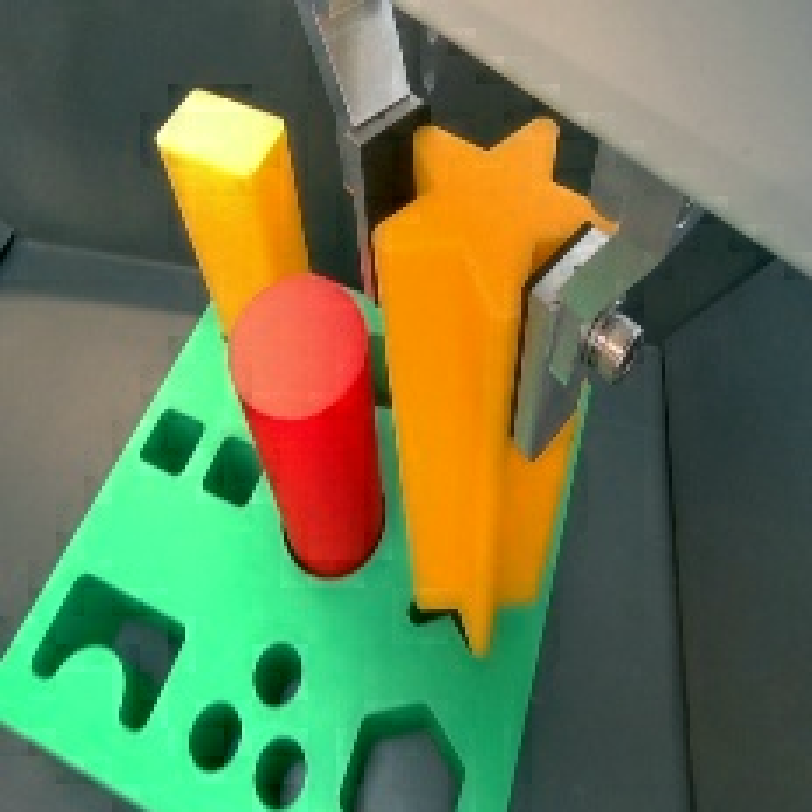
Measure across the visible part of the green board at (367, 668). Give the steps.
True size ~ 22.8 cm
Endpoints: (91, 506), (516, 756)
Apparent size = sqrt((516 - 91)**2 + (756 - 506)**2) = 493 px
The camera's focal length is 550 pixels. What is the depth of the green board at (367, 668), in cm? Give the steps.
Distance from the camera = focal length * true size / apparent size = 550 * 22.8 / 493 = 25.4 cm
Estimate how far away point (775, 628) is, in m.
0.269
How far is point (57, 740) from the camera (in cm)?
23.3
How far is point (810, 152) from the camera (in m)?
0.060
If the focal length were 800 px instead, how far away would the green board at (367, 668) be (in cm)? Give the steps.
Distance from the camera = focal length * true size / apparent size = 800 * 22.8 / 493 = 37.0 cm
